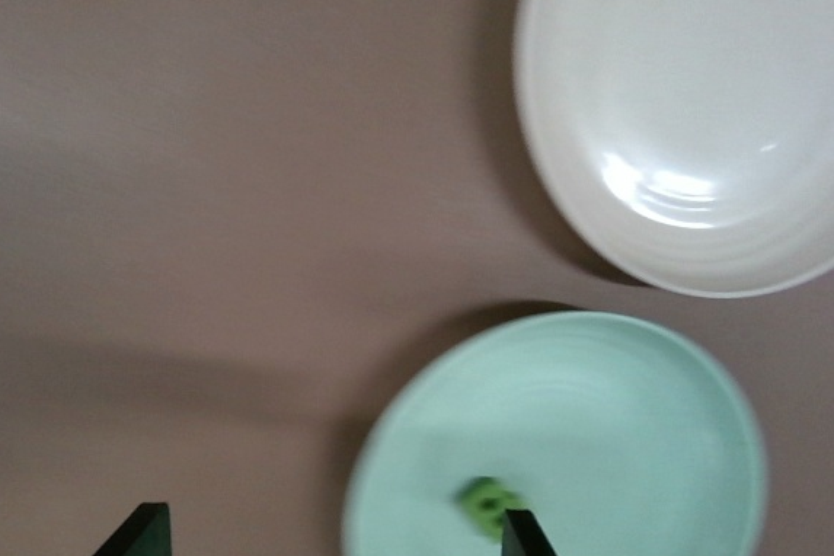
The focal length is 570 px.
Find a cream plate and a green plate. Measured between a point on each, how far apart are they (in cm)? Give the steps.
Cream plate: at (677, 86), depth ≈ 24.5 cm
Green plate: at (603, 417), depth ≈ 26.5 cm
Difference across the image ≈ 15.0 cm
Depth difference = 26.5 − 24.5 = 2.0 cm
Straight-line distance = √(difference across the image² + depth difference²) = √(15.0² + 2.0²) = 15.1 cm
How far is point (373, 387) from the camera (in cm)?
25.6
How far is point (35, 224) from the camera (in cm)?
22.6
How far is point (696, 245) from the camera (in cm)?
25.3
